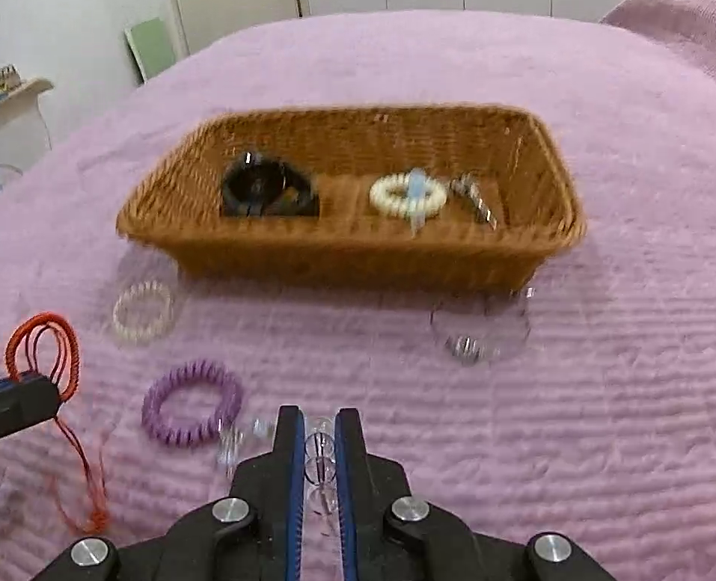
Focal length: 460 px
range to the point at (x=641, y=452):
18.9 centimeters
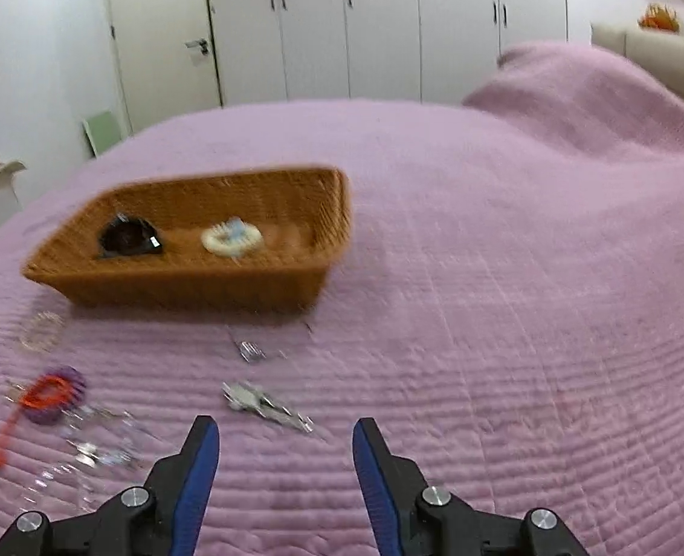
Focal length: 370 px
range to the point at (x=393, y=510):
6.8 centimeters
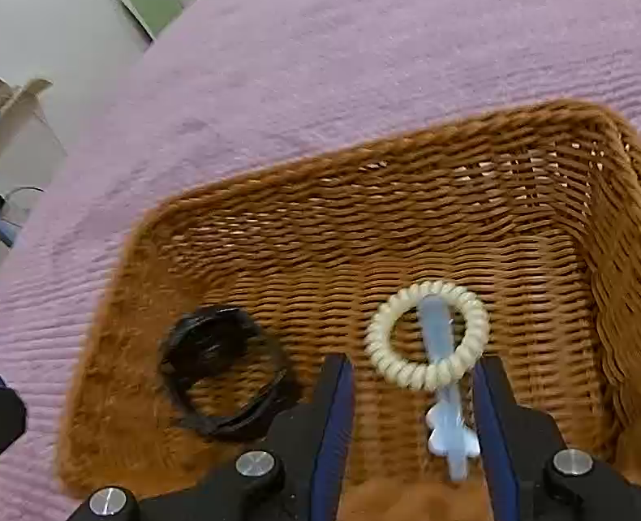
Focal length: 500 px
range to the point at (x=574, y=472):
6.6 centimeters
